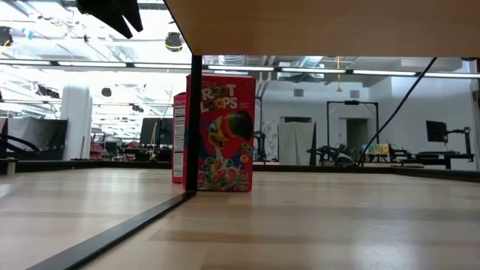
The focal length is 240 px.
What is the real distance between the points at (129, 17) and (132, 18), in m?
0.005
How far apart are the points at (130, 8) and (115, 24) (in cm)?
6.9
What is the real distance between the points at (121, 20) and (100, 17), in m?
0.04
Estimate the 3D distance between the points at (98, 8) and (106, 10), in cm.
1.2
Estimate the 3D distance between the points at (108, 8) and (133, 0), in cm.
7.7
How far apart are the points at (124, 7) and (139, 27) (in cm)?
3.6
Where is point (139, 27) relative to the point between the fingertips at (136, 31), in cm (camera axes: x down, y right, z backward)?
0.3, 1.6, 2.6
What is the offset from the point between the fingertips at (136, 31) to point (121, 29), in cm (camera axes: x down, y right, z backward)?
-0.8, -3.0, -0.8
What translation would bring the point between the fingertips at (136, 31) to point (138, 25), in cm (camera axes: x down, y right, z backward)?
0.2, 1.6, 2.8
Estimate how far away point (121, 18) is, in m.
0.46
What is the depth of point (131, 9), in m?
0.41
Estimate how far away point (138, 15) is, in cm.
41.7
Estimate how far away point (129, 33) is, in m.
0.47
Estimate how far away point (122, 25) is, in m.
0.46
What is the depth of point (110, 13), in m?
0.45
